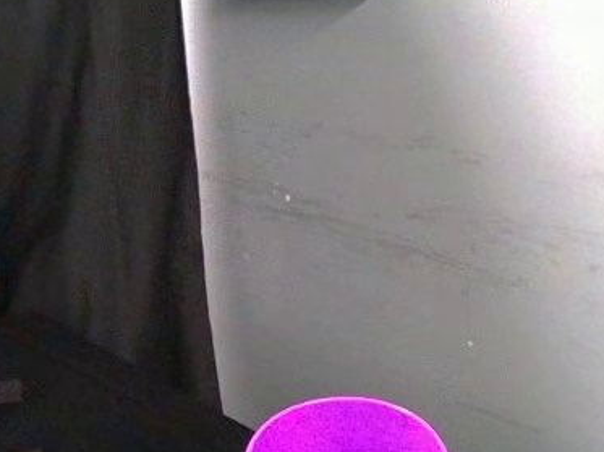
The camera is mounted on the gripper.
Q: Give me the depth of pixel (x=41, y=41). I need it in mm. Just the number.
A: 892
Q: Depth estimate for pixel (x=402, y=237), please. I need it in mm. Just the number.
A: 850
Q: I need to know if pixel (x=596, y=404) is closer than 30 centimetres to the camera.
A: No
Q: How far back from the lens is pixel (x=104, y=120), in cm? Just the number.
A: 97.2
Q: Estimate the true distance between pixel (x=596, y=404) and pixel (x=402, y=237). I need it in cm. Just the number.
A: 31.0
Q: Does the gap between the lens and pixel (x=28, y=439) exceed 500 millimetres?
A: Yes
